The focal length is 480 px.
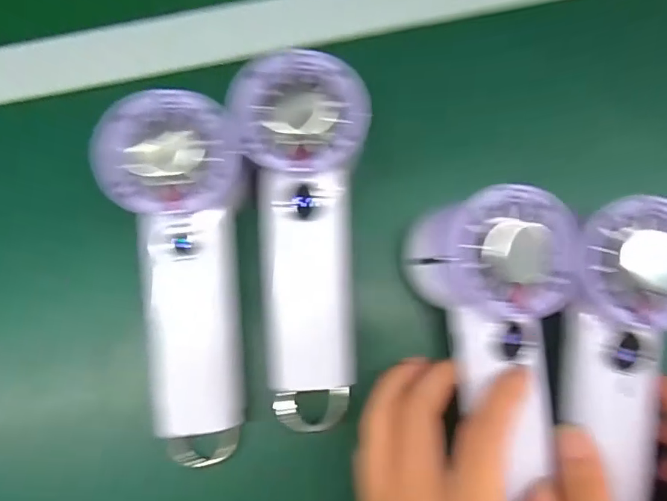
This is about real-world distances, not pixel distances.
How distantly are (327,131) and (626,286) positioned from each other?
16.6 centimetres

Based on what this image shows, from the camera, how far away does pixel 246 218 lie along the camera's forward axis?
0.267 meters

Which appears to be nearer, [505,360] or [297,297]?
[505,360]

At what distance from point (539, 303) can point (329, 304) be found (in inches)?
4.22

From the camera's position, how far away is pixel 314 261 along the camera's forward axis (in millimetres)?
265

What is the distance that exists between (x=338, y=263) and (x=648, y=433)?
7.09 inches

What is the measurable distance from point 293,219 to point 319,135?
47mm

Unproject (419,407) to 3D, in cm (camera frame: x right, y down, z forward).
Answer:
(4.3, 8.0, 24.3)

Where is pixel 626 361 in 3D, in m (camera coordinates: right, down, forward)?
(0.148, 0.056, 0.242)

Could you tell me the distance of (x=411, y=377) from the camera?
0.259 metres

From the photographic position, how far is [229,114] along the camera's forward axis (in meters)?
0.248

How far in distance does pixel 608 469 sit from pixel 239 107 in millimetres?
259

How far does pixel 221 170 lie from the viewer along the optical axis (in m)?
0.248

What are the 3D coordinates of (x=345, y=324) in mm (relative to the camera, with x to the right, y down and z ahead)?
(7, 41, 269)

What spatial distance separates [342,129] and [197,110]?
7.5 cm

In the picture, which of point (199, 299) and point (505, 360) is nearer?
point (505, 360)

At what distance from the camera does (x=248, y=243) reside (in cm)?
26.8

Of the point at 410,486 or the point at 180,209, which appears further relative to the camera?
the point at 180,209

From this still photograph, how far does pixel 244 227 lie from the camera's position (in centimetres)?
26.8

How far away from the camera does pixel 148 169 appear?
23.9cm

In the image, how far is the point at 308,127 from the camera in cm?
24.3
